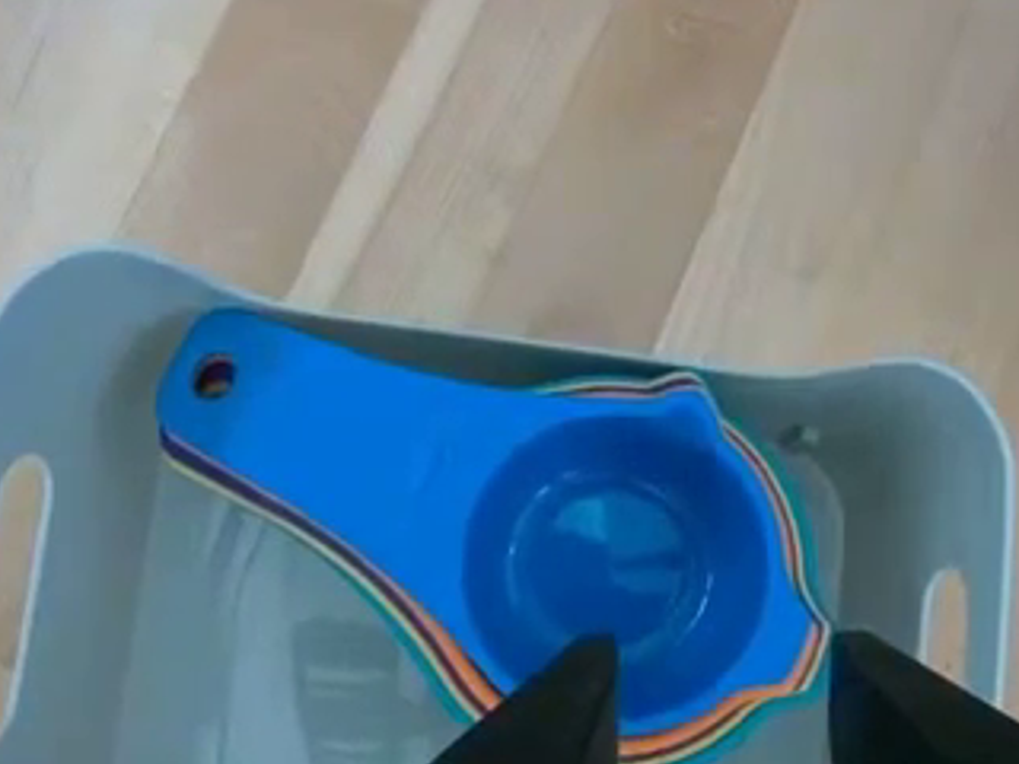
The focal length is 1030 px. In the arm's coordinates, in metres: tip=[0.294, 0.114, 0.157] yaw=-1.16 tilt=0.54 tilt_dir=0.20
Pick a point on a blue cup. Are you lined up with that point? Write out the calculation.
Blue cup: at (616, 545)
Where the gripper would land: (590, 674)
Gap right in the picture ≈ 0.000 m
Gap up in the picture ≈ 0.026 m
Picture right, in the arm's axes = (cos(yaw), sin(yaw)) = (cos(-1.16), sin(-1.16)) = (0.399, -0.917)
Picture up, in the arm's axes = (-sin(yaw), cos(yaw)) = (0.917, 0.399)
Move = gap right × picture right + gap up × picture up = 0.000 × (0.399, -0.917) + 0.026 × (0.917, 0.399) = (0.024, 0.010) m
Goal = tip + move = (0.294, 0.114) + (0.024, 0.010) = (0.318, 0.124) m
Distance to move = √(0.024² + 0.010²) = 0.026 m
Lined up (within 0.02 m)? 0.026 ≥ 0.02, so no
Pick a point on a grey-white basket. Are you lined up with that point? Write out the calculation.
Grey-white basket: at (11, 386)
Where the gripper would land: (590, 674)
Gap right in the picture ≈ -0.113 m
Gap up in the picture ≈ 0.053 m
Picture right, in the arm's axes = (cos(yaw), sin(yaw)) = (cos(-1.16), sin(-1.16)) = (0.399, -0.917)
Picture up, in the arm's axes = (-sin(yaw), cos(yaw)) = (0.917, 0.399)
Move = gap right × picture right + gap up × picture up = -0.113 × (0.399, -0.917) + 0.053 × (0.917, 0.399) = (0.004, 0.125) m
Goal = tip + move = (0.294, 0.114) + (0.004, 0.125) = (0.298, 0.239) m
Distance to move = √(0.004² + 0.125²) = 0.125 m
Lined up (within 0.02 m)? 0.125 ≥ 0.02, so no
